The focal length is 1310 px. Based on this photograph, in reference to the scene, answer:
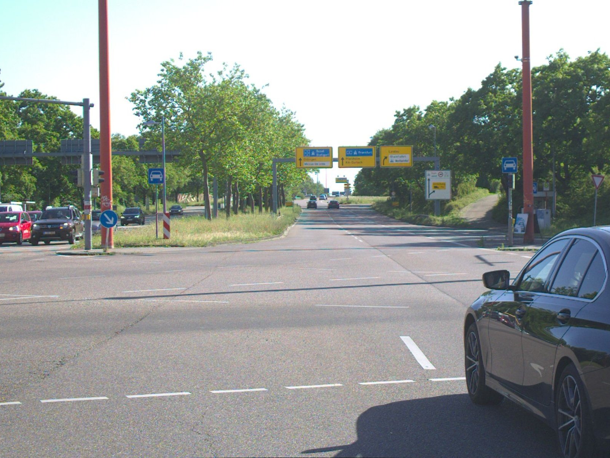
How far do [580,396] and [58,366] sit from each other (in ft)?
21.5

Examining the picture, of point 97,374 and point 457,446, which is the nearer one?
point 457,446

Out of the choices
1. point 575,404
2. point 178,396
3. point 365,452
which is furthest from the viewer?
point 178,396

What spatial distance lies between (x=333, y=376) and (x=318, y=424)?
2670 mm

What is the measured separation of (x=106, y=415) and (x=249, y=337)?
5583mm

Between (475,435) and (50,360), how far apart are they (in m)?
5.61

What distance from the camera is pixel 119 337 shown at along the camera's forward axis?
15455 millimetres

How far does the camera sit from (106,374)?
12.2 meters

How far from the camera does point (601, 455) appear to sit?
7.22 metres

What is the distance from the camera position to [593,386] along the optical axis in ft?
23.9

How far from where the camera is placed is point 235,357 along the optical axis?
13.5 meters

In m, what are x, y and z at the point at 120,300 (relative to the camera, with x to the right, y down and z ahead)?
(-3.00, 1.16, 21.20)

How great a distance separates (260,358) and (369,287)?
1172cm

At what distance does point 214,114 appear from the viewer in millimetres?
79303

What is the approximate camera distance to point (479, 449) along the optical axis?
28.0 ft

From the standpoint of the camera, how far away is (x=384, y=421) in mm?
9610

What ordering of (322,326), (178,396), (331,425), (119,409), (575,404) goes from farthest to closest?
(322,326) > (178,396) > (119,409) > (331,425) > (575,404)

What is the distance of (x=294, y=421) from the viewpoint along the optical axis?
31.9 ft

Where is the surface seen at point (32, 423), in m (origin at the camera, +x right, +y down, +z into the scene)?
(-2.00, 1.42, 9.58)

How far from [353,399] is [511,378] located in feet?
5.74

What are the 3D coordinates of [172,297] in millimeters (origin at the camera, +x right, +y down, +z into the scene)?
(-2248, 1143, 22078)

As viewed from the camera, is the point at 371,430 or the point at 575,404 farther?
the point at 371,430

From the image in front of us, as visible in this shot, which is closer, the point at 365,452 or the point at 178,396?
the point at 365,452
